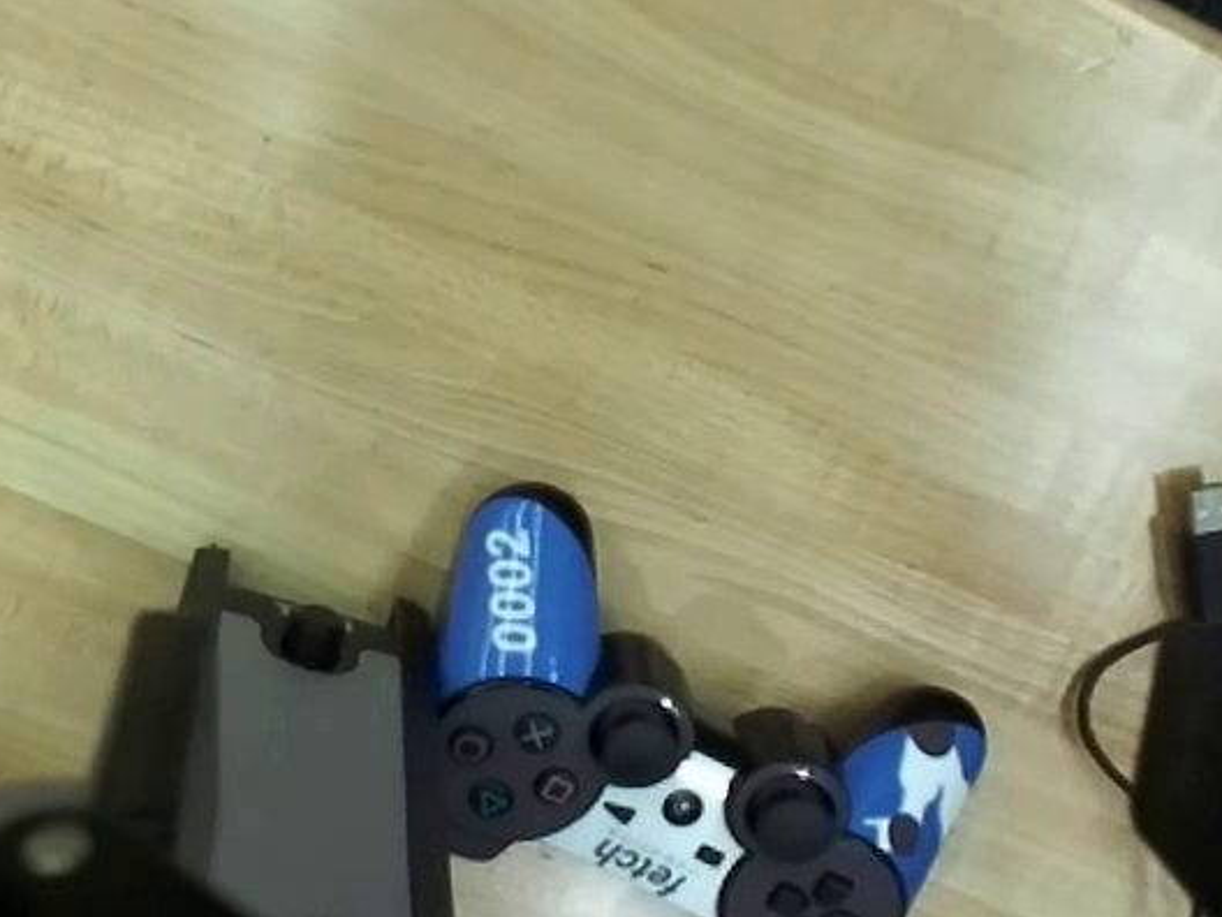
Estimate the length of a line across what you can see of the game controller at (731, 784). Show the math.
Real size ≈ 14.0 cm
Edges: (443, 637), (923, 883)
Size in pixels = √((923 − 443)² + (883 − 637)²) = 539 px
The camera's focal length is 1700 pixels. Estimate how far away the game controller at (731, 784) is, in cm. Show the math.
Distance = focal length × real size / size in pixels = 1700 × 14.0 / 539 = 44.2 cm
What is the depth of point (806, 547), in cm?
46.3
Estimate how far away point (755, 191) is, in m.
0.438
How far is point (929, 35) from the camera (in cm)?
42.9
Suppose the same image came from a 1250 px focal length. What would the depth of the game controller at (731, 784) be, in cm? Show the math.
Distance = focal length × real size / size in pixels = 1250 × 14.0 / 539 = 32.5 cm
